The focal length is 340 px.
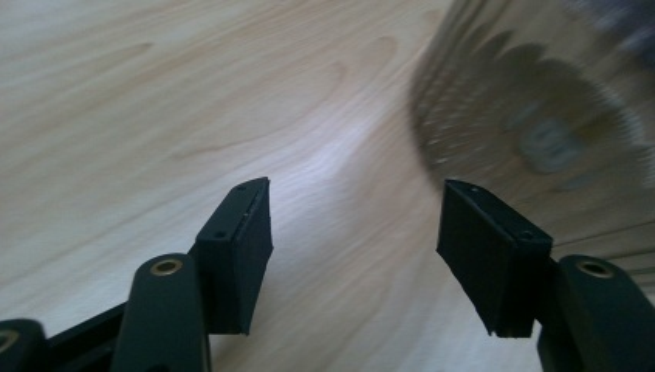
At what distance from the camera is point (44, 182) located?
12.0 cm

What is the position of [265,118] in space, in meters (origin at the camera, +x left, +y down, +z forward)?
(0.028, -0.031, 0.154)

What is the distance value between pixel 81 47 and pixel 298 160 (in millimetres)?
109

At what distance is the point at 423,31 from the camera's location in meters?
0.21

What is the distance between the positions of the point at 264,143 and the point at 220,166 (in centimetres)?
2.2

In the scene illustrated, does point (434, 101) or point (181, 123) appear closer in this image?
point (181, 123)

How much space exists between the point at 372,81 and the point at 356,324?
0.399ft

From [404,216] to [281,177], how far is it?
0.189 ft

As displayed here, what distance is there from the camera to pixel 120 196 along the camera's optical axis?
12.5 centimetres

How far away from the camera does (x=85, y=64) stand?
144 mm

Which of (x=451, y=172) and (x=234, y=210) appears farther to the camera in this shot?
(x=451, y=172)

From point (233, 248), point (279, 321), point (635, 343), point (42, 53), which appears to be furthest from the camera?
point (42, 53)

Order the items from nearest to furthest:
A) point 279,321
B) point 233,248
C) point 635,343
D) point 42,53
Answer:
point 635,343, point 233,248, point 279,321, point 42,53

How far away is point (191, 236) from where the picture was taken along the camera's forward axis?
125 millimetres

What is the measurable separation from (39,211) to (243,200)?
0.08 metres

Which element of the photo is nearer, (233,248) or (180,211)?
(233,248)

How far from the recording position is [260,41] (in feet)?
0.57

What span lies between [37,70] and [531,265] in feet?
0.61

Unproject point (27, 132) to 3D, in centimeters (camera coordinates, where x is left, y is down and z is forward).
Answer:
(11.5, -2.0, 12.6)

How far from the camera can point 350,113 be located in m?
0.17

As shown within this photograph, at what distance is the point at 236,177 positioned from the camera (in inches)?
5.46

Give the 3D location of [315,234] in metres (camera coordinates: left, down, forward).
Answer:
(0.005, 0.020, 0.137)

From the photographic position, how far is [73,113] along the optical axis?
133 millimetres
